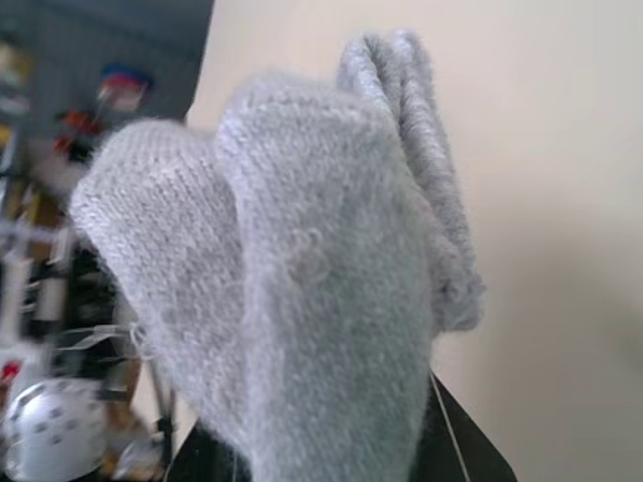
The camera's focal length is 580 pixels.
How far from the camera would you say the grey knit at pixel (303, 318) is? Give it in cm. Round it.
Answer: 6 cm.
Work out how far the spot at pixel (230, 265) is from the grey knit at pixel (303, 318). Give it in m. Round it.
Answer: 0.01 m.
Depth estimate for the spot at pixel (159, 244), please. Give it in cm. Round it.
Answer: 6 cm.
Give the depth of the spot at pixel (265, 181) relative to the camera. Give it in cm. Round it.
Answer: 6 cm.
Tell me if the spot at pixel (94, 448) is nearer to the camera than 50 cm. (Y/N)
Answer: Y.
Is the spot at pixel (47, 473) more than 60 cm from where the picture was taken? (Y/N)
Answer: N.
